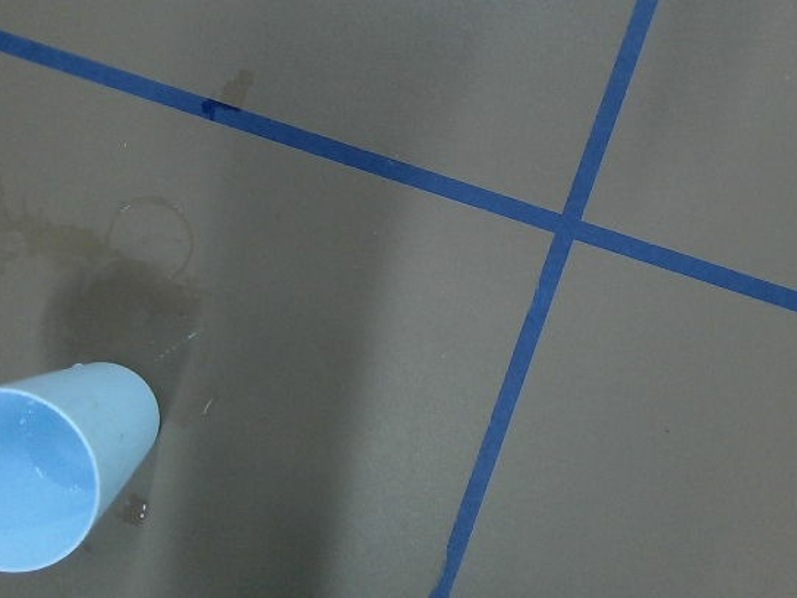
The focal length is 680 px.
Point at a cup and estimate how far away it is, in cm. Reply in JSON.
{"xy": [47, 475], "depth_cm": 33.2}
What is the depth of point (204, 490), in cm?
35.7
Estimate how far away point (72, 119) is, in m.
0.341
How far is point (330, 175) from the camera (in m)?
0.341
